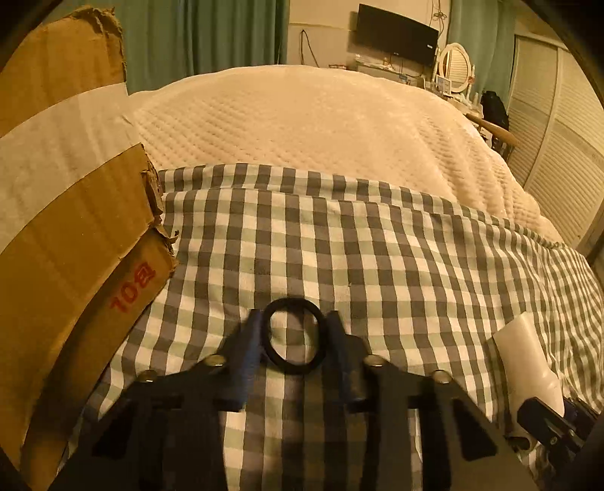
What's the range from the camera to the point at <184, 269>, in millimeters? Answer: 119 millimeters
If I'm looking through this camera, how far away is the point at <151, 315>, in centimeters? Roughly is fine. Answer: 10 centimeters
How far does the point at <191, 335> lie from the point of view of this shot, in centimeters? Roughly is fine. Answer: 10 centimeters
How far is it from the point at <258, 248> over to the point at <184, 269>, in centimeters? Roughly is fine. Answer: 4 centimeters
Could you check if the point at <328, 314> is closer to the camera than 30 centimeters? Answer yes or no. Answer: yes
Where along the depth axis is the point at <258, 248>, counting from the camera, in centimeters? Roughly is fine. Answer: 13 centimeters
